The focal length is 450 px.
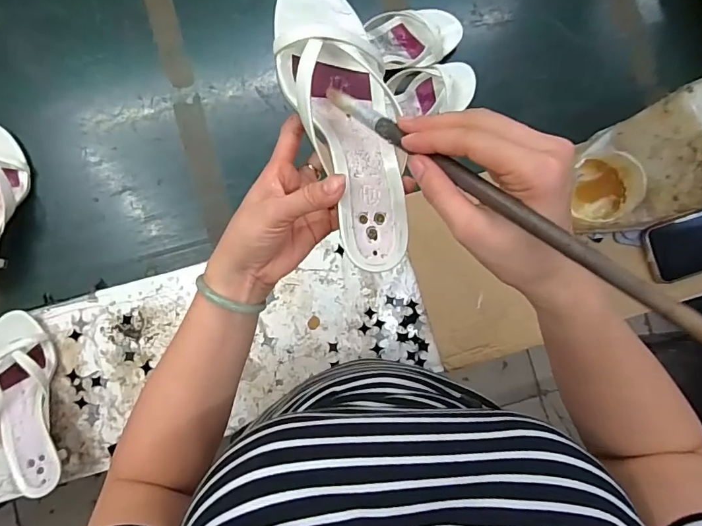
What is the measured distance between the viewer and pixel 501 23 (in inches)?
26.47

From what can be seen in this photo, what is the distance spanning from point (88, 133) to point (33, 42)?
0.160 meters

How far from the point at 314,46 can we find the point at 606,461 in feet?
1.291

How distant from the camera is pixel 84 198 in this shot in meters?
0.623

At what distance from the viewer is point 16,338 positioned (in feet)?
1.783

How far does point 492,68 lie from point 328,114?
0.424 m

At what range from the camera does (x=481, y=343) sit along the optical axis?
615 mm

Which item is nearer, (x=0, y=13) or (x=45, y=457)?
(x=45, y=457)

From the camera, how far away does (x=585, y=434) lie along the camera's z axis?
0.372 meters

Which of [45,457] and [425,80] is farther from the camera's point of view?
[425,80]

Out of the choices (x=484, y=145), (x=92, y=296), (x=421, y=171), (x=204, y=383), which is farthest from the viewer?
(x=92, y=296)

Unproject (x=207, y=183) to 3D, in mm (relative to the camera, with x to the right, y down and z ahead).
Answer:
(-209, -115, 642)

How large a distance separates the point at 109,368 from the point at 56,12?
0.524m

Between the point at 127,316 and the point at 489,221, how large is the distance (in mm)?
505

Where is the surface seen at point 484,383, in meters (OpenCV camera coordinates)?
(0.384, 0.349, 1.292)

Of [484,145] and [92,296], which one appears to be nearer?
[484,145]

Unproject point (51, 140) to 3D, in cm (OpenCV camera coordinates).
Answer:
(-42.6, -17.5, 62.3)

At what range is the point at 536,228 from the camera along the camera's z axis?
231mm

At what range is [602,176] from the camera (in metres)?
0.591

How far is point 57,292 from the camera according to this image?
2.000 feet

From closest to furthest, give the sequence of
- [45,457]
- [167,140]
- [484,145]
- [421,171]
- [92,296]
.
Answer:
[484,145]
[421,171]
[45,457]
[92,296]
[167,140]

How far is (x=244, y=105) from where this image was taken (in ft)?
2.113

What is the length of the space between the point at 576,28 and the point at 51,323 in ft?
2.770
